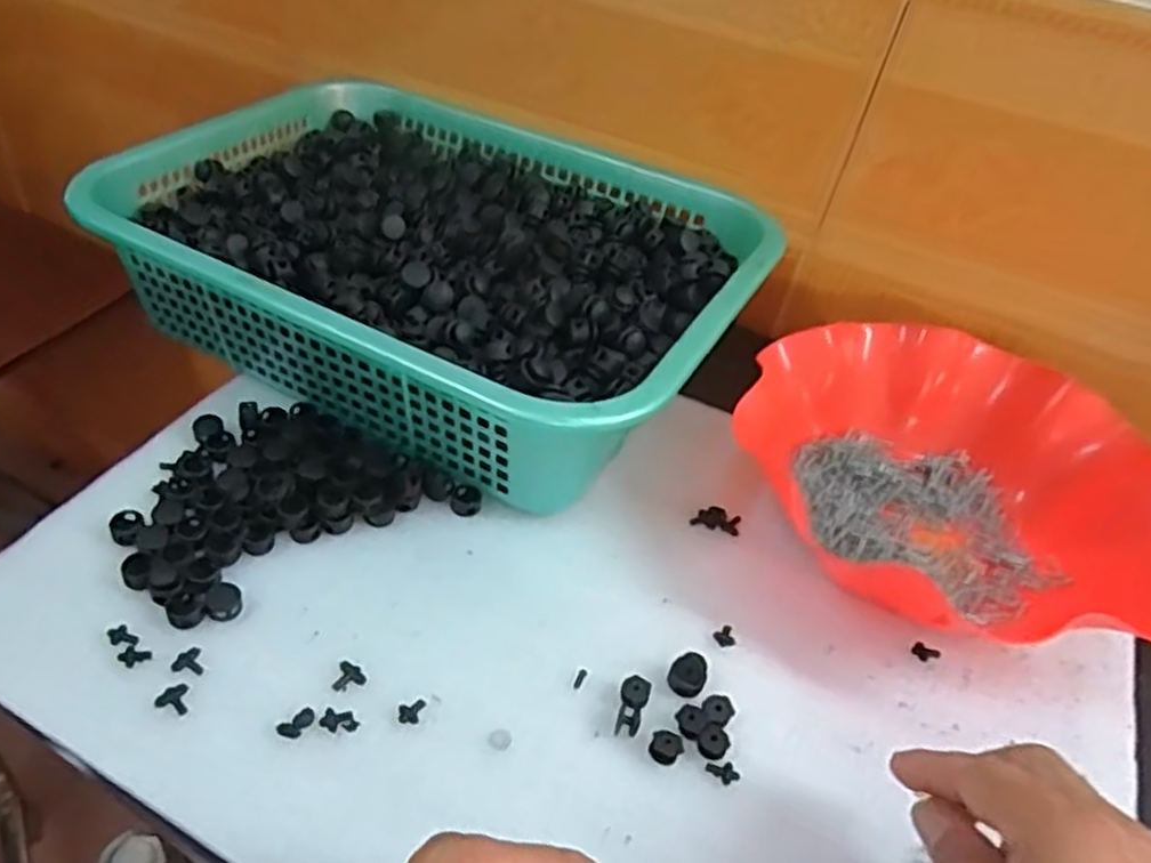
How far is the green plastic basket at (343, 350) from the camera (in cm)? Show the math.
Endpoints: (111, 155), (649, 419)
Physical span ≈ 39.6 cm
Apparent span = √((649 - 111)² + (419 - 155)²) = 599 px
Focal length ≈ 860 px
Depth = focal length × physical span / apparent span = 860 × 39.6 / 599 = 56.9 cm
